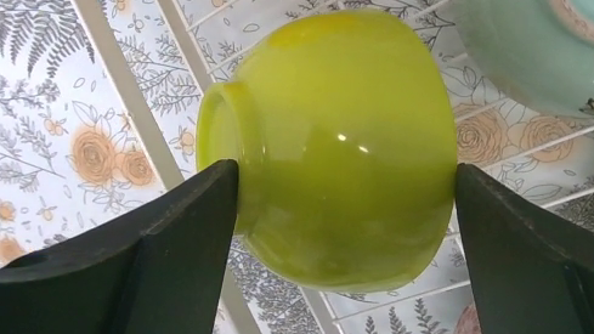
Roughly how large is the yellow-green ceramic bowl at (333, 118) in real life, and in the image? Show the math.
Physical size ≈ 8.9 cm
Edges: (326, 15), (326, 289)
Size in the image = 289 - 15 = 274 px
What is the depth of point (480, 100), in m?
0.265
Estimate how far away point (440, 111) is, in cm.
14.1
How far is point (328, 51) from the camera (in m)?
0.144
